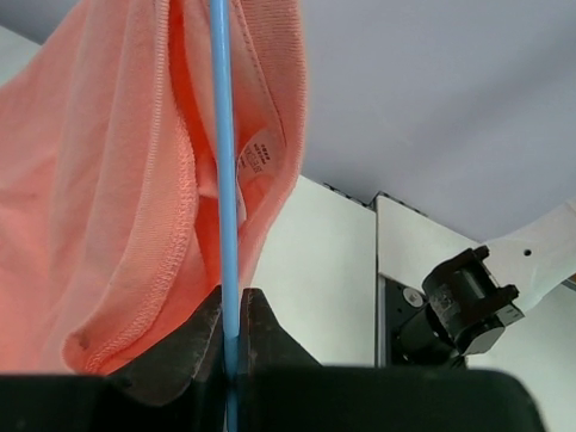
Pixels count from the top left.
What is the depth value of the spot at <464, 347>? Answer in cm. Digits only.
46.8

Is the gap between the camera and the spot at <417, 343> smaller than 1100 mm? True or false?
true

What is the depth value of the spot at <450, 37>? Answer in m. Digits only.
0.627

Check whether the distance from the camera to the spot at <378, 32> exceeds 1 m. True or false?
false

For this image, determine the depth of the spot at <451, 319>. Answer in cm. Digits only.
46.5

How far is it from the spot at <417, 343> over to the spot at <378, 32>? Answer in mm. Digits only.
399

